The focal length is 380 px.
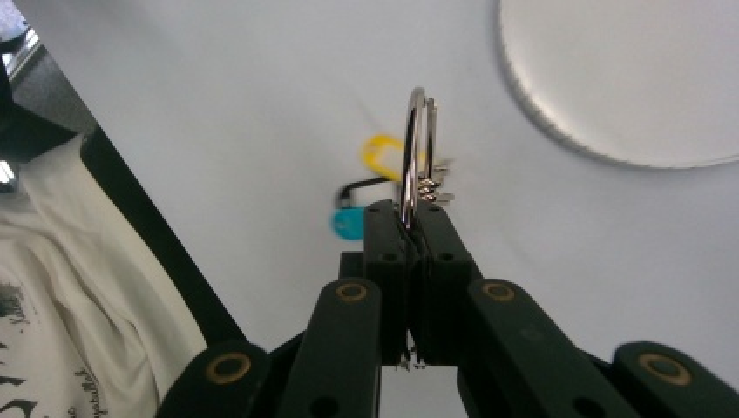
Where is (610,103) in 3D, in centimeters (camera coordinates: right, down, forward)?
(12.3, -5.3, 19.1)

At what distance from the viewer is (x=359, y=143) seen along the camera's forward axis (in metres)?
0.235

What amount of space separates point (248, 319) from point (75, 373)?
0.674ft

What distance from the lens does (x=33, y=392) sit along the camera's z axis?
1.055ft

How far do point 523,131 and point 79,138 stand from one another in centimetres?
44.9

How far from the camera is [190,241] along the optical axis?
10.61 inches

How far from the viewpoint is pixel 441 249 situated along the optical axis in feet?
0.267

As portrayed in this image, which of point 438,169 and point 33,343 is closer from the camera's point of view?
point 438,169

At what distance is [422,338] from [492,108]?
16.9 centimetres

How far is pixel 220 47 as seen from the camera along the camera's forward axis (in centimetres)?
25.4

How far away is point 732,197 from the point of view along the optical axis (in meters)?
0.191

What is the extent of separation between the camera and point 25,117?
0.431m

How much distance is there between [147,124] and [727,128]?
34.5cm

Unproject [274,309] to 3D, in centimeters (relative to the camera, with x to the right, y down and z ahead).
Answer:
(-6.4, 6.8, 25.7)

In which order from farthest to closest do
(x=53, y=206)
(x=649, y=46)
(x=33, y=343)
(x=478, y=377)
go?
1. (x=53, y=206)
2. (x=33, y=343)
3. (x=649, y=46)
4. (x=478, y=377)

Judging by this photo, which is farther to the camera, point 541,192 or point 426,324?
point 541,192

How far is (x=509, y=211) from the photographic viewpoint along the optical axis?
217mm
